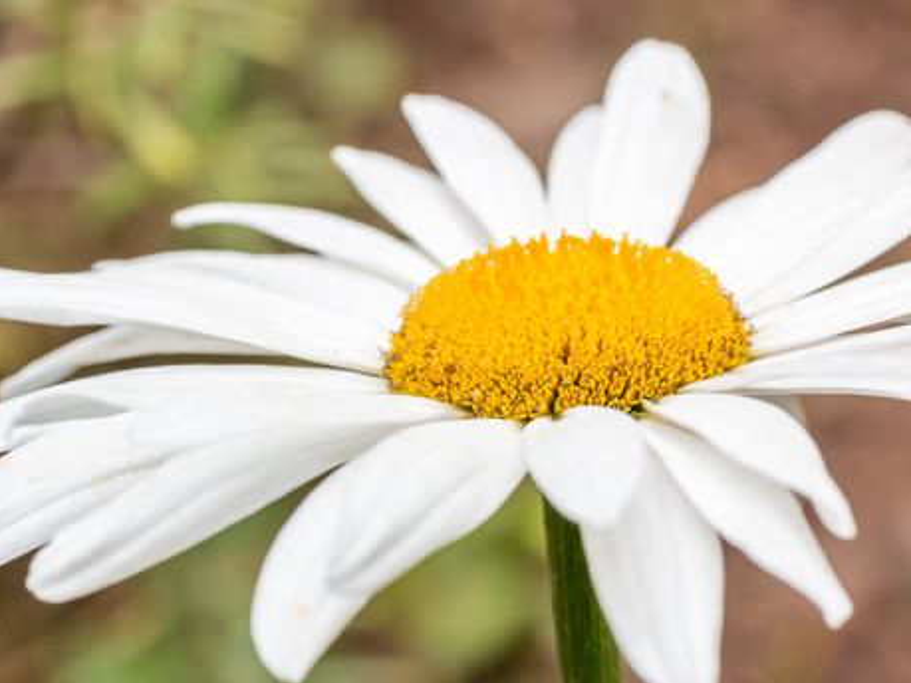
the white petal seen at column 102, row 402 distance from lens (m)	0.17
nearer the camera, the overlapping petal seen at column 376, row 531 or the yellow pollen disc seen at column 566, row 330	overlapping petal
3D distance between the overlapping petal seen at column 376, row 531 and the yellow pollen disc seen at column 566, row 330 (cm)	4
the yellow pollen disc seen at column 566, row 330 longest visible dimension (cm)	2
